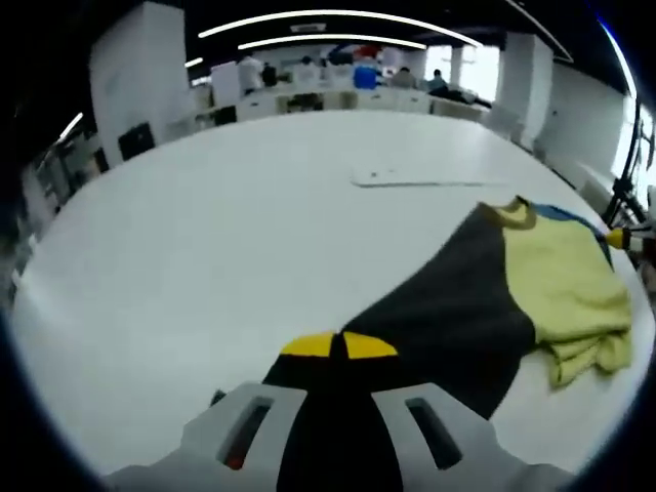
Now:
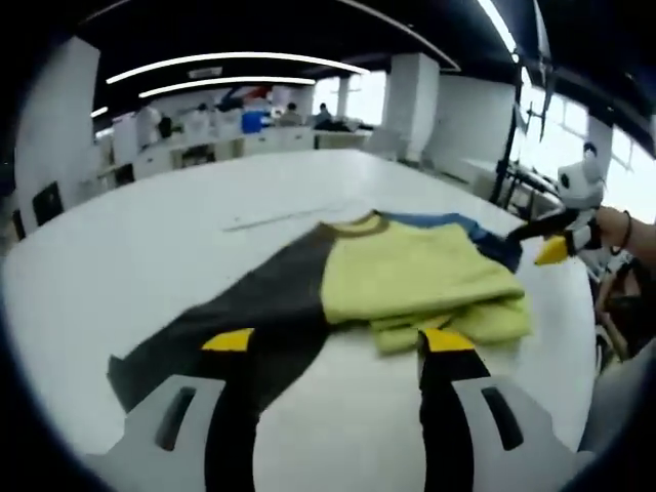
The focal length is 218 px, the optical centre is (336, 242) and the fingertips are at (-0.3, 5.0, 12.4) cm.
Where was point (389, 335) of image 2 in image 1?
[566, 363]
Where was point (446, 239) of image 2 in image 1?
[585, 245]
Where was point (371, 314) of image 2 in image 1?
[562, 334]
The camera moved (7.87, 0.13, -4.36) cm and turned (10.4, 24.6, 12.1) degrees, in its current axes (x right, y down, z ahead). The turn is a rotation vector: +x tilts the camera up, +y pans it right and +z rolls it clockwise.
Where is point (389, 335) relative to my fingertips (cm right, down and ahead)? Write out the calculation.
Same point in image 1: (566, 363)
Lens distortion: too large to triangulate
Estimated depth: about 17.5 cm
Right of the camera: about 4.7 cm
Down from the camera: about 8.1 cm
From the fingertips = (right, down, depth) - fingertips = (4.7, 8.1, 17.5) - (-0.3, 5.0, 12.4) = (5.0, 3.1, 5.1) cm
Between the fingers? no
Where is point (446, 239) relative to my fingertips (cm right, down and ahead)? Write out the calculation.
Same point in image 1: (585, 245)
Lens distortion: too large to triangulate
Estimated depth: about 30.2 cm
Right of the camera: about 16.7 cm
Down from the camera: about -0.5 cm
From the fingertips = (right, down, depth) - fingertips = (16.7, -0.5, 30.2) - (-0.3, 5.0, 12.4) = (17.0, -5.5, 17.8) cm
Between the fingers? no
